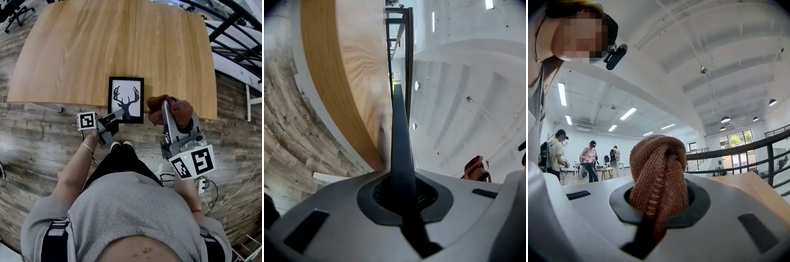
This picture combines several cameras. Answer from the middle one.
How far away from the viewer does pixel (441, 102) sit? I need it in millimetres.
Close to 3859 mm.

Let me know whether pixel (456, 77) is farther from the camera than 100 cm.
yes

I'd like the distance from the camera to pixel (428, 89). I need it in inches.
About 190.8 in.

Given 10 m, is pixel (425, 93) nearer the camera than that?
yes

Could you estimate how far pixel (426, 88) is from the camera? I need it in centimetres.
Roughly 510.8 cm.

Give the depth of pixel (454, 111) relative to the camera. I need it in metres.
Roughly 3.037 m.

